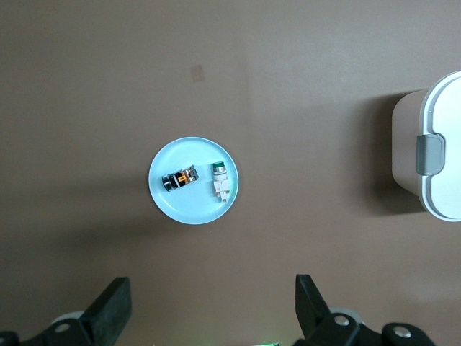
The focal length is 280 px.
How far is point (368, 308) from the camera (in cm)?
65.7
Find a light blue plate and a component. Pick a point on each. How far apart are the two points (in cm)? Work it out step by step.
Light blue plate: at (192, 205), depth ≈ 59.9 cm
Component: at (178, 179), depth ≈ 55.5 cm
Gap across the image ≈ 5.9 cm
Depth gap = 59.9 - 55.5 = 4.4 cm
Distance = sqrt(gap across the image^2 + depth gap^2) = sqrt(5.9^2 + 4.4^2) = 7.4 cm
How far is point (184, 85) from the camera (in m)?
0.551
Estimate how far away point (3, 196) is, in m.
0.594
